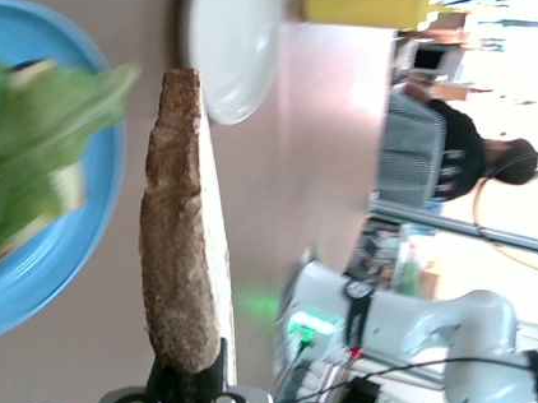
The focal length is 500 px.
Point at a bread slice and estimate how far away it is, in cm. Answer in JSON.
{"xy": [185, 251], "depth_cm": 12.4}
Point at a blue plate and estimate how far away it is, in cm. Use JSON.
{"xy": [9, 31], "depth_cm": 29.8}
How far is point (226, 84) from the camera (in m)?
0.56
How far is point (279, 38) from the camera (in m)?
0.63
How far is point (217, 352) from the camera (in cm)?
13.9
